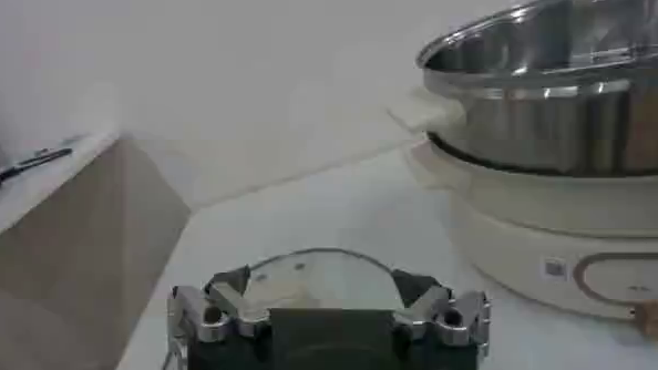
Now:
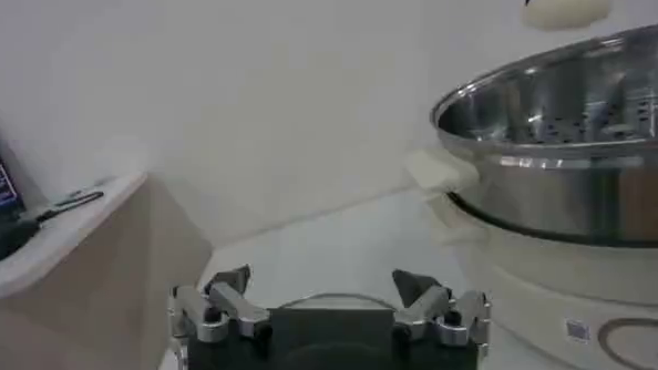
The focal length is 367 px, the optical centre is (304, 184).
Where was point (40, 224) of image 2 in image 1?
[2, 181]
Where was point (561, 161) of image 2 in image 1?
[548, 90]
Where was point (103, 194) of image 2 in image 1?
[71, 152]
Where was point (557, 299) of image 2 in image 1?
[538, 239]
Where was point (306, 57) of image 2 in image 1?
[287, 7]
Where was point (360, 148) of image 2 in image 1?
[342, 107]
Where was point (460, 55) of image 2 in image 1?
[445, 11]
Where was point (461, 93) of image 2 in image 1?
[448, 40]
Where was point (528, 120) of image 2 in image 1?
[513, 70]
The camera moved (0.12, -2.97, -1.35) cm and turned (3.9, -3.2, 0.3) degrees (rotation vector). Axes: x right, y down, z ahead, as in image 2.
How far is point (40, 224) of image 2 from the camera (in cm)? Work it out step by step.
Match in image 1: (2, 181)
Lens distortion: small
With the camera's turn undone = (2, 181) rotated by (-3.9, 3.2, -0.3) degrees = (34, 207)
Shift in y = 207 - 224 = -17 px
Pixels from centre = 207 - 184 = 23 px
Depth = (focal length · move down - pixels from centre · move ahead) / shift = (367 · (-2.97) - 23 · (-1.35)) / (-17) = (-1089.99 - (-31.05)) / (-17) = -1058.94 / (-17) = 62.3 cm
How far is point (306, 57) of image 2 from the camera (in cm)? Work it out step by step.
Match in image 1: (287, 7)
Lens distortion: small
With the camera's turn undone = (287, 7) rotated by (-3.9, 3.2, -0.3) degrees = (307, 37)
Shift in y = 37 - 57 = -20 px
Pixels from centre = 37 - 184 = -147 px
Depth = (focal length · move down - pixels from centre · move ahead) / shift = (367 · (-2.97) - (-147) · (-1.35)) / (-20) = (-1089.99 - 198.45) / (-20) = -1288.44 / (-20) = 64.4 cm
